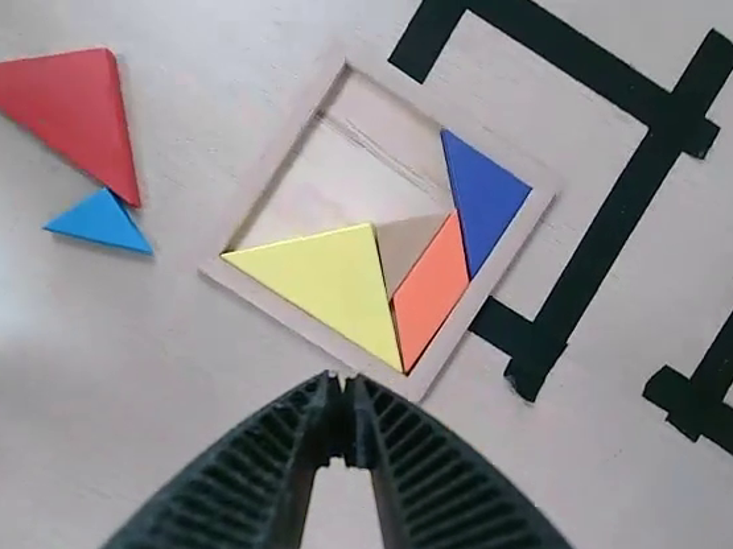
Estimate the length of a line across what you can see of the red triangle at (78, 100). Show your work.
Real span ≈ 5.1 cm
Edge pixels: (46, 145), (113, 54)
Apparent span = √((113 − 46)² + (145 − 54)²) = 113 px
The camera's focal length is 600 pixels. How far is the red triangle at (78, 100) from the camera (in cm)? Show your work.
Distance from the camera = focal length × real span ÷ apparent span = 600 × 5.1 ÷ 113 = 27.1 cm
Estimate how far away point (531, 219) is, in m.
0.28
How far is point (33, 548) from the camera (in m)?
0.28
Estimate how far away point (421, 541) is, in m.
0.09
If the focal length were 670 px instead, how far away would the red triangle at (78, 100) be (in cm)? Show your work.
Distance from the camera = focal length × real span ÷ apparent span = 670 × 5.1 ÷ 113 = 30.2 cm
